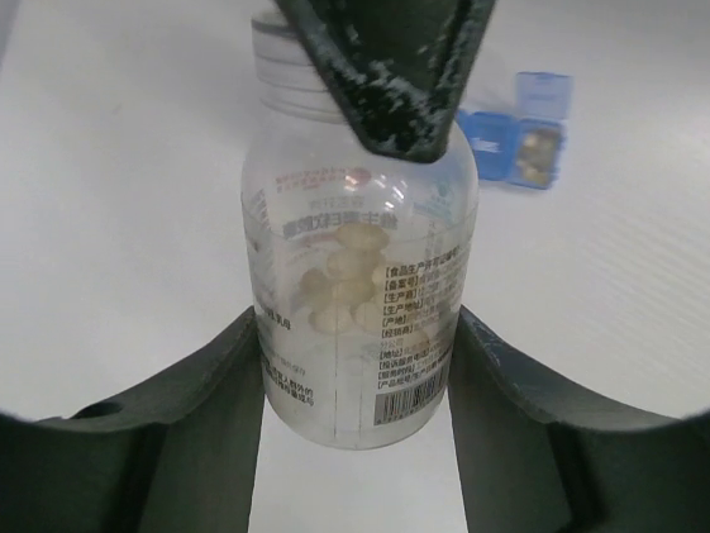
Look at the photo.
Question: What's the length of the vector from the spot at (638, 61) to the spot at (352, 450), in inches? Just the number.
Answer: 11

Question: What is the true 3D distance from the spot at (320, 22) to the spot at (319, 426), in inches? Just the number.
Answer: 4

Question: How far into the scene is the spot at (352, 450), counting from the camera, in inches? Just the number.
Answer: 5

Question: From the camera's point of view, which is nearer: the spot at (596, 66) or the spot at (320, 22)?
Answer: spot at (320, 22)

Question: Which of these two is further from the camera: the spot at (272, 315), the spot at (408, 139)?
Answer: spot at (272, 315)

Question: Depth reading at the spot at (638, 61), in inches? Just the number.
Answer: 11

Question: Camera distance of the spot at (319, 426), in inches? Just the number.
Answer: 5

